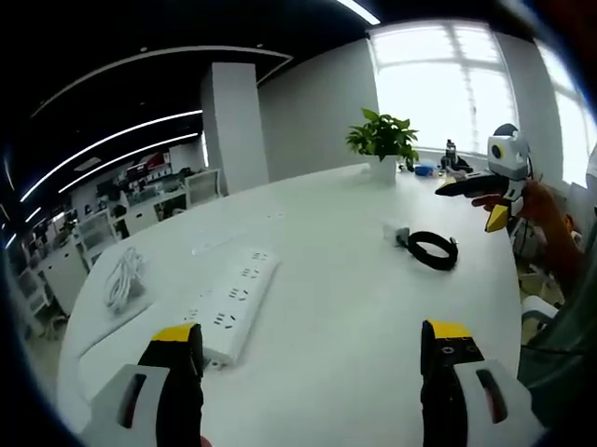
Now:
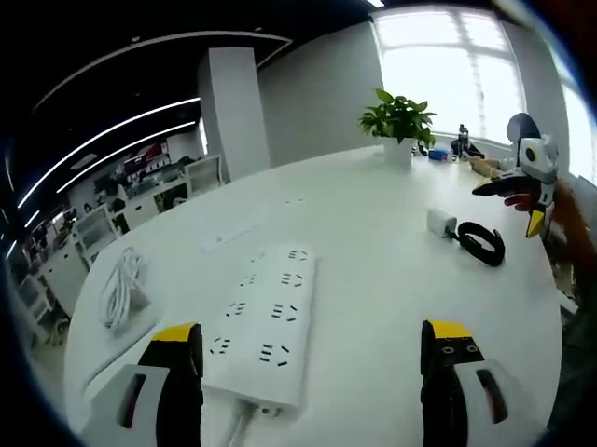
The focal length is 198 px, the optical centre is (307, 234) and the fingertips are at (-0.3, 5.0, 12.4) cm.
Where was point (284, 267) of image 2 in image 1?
[252, 267]
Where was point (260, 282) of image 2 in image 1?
[235, 280]
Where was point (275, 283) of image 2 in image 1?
[245, 281]
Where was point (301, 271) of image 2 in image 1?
[264, 270]
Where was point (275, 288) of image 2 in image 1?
[245, 284]
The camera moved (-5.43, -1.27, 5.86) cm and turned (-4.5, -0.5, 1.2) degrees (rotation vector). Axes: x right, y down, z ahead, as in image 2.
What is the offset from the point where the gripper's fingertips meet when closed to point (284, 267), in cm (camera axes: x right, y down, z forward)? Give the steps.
Same point in image 1: (252, 267)
Lens distortion: too large to triangulate
Estimated depth ≈ 22.9 cm
Right of the camera = (x − centre x) × depth ÷ focal length = (284 − 307) × 22.9 ÷ 198 = -2.7 cm
Down from the camera = (y − centre y) × depth ÷ focal length = (267 − 234) × 22.9 ÷ 198 = 3.8 cm
From the fingertips = (right, down, depth) − fingertips = (-2.7, 3.8, 22.9) − (-0.3, 5.0, 12.4) = (-2.4, -1.2, 10.5) cm
Is that point where the fingertips would close? no
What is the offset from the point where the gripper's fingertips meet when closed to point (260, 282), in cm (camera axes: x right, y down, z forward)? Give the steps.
Same point in image 1: (235, 280)
Lens distortion: too large to triangulate
Estimated depth ≈ 20.9 cm
Right of the camera ≈ -5.1 cm
Down from the camera ≈ 5.3 cm
From the fingertips = (right, down, depth) − fingertips = (-5.1, 5.3, 20.9) − (-0.3, 5.0, 12.4) = (-4.8, 0.3, 8.5) cm
Is that point where the fingertips would close? no
